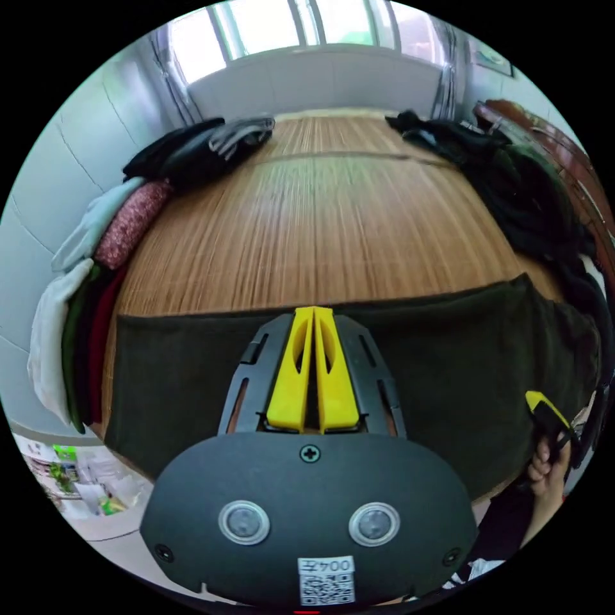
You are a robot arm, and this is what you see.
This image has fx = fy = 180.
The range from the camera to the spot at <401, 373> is 185 mm.
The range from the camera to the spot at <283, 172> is 383 mm.
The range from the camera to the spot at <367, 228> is 284 mm.
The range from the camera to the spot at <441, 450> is 143 mm.
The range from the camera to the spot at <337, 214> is 302 mm.
